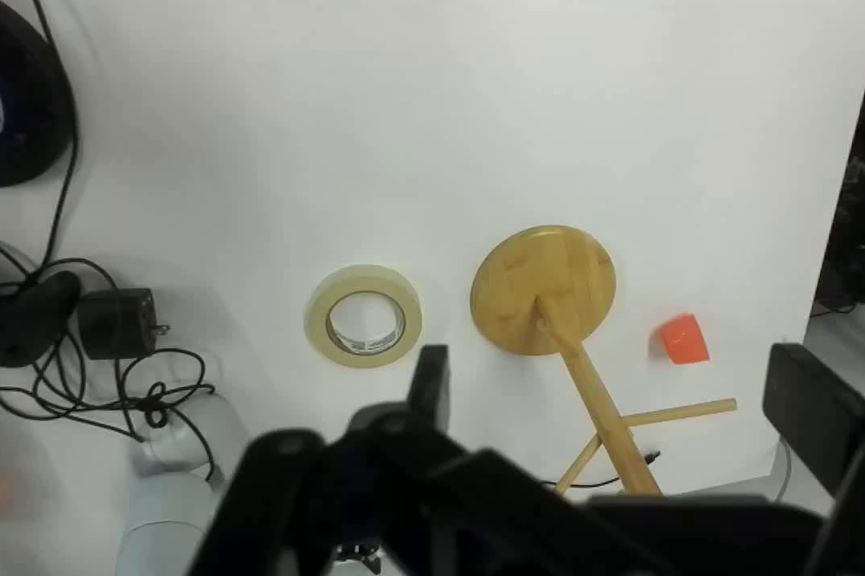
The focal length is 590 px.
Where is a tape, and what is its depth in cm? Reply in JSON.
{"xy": [358, 277], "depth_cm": 59.9}
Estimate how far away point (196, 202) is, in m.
0.538
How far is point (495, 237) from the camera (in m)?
0.614
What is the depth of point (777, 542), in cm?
8.7
